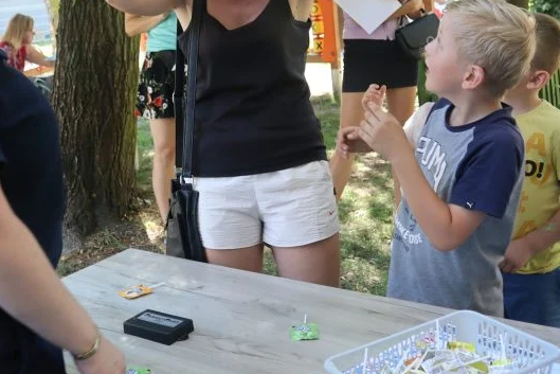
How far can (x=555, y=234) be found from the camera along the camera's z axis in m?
2.61

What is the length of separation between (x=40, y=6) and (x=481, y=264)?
21115 mm

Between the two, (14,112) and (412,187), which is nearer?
(14,112)

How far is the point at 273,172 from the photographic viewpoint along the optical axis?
250 centimetres

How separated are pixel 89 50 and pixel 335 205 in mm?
2929

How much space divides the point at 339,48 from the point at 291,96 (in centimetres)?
694

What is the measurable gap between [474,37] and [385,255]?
9.65ft

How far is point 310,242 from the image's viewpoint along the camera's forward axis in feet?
8.39

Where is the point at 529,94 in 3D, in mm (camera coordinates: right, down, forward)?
(763, -287, 2687)

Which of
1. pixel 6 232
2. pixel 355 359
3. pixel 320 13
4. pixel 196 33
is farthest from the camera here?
pixel 320 13

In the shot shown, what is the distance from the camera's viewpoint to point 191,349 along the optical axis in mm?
1885

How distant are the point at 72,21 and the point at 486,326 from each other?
395 cm

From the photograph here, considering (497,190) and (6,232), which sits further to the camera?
(497,190)

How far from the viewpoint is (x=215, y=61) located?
2.44 m

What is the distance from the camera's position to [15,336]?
1.40 m

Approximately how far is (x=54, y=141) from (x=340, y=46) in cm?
804

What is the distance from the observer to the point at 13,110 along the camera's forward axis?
134 centimetres

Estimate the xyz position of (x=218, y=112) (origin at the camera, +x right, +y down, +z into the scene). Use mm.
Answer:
(-181, -219, 2480)

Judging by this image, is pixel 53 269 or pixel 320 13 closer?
pixel 53 269

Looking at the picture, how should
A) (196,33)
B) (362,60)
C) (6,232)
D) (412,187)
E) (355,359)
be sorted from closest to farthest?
(6,232) < (355,359) < (412,187) < (196,33) < (362,60)

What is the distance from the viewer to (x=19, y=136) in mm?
1349

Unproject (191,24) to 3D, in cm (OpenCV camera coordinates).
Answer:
(-26, -48, 247)

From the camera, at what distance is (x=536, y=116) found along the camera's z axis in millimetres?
2664
